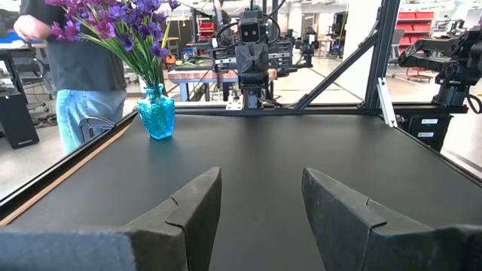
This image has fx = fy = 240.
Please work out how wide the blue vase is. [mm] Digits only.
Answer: 81
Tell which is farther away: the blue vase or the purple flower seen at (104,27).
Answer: blue vase
